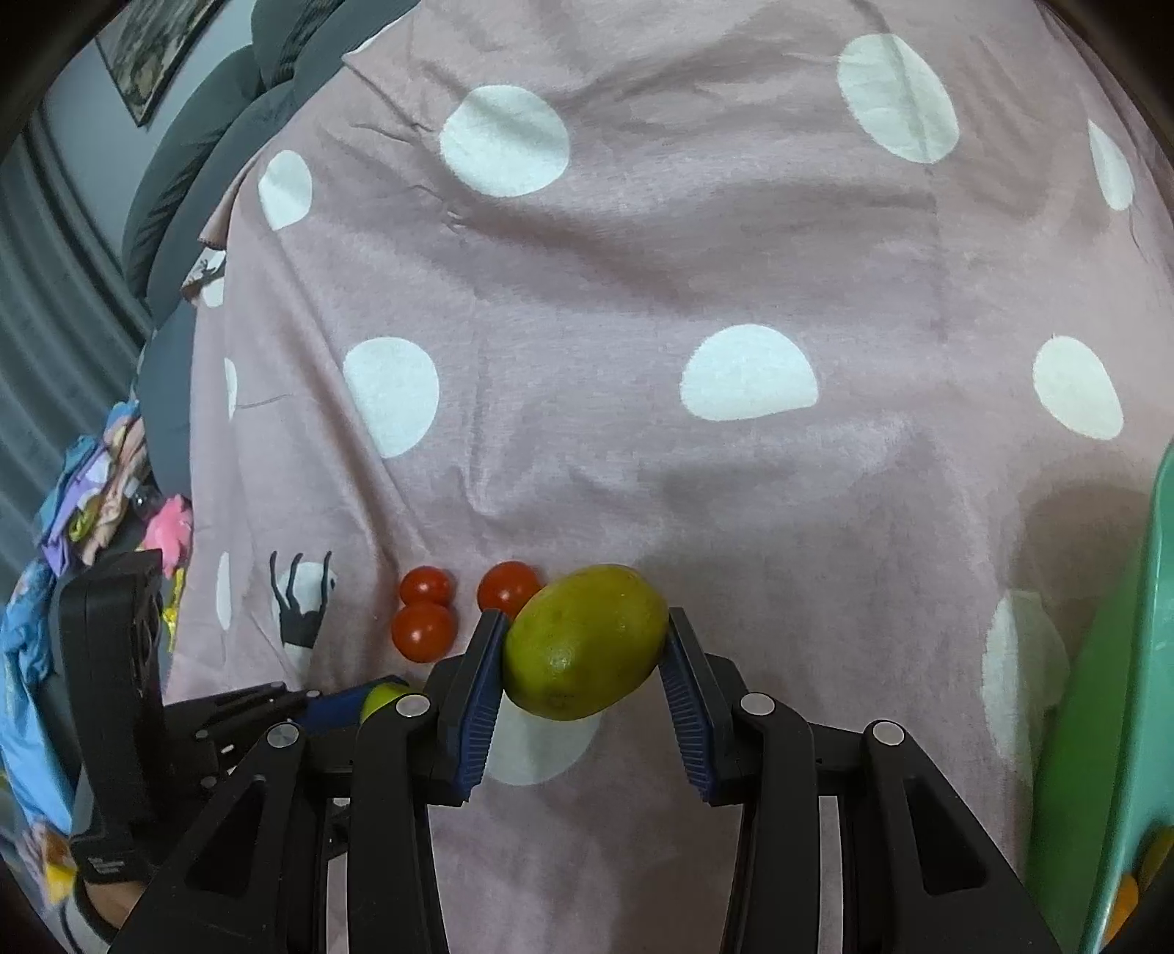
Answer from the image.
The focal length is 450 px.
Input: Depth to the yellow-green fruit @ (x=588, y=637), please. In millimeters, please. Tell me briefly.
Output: From the lens, the yellow-green fruit @ (x=588, y=637) is about 100 mm away.
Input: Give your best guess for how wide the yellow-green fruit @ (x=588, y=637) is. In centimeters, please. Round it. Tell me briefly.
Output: Width-wise, the yellow-green fruit @ (x=588, y=637) comes in at 5 cm.
